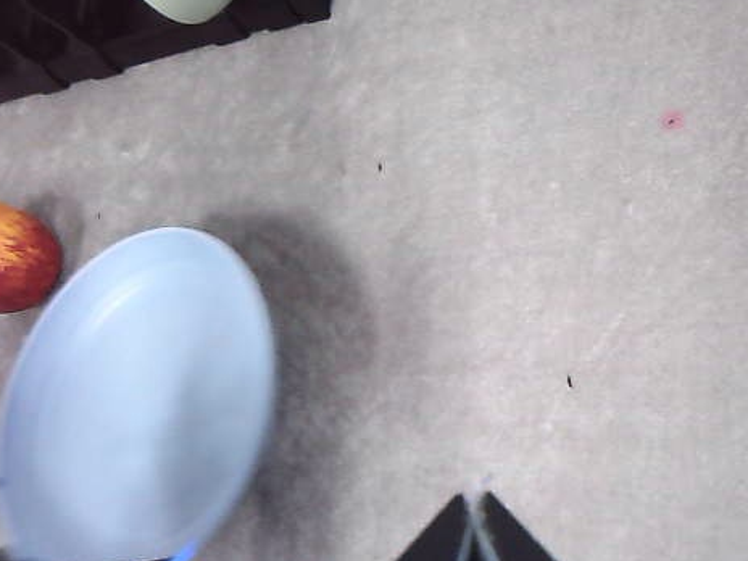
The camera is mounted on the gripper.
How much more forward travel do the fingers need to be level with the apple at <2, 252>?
about 0.336m
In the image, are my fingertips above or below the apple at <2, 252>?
below
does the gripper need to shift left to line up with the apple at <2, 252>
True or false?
true
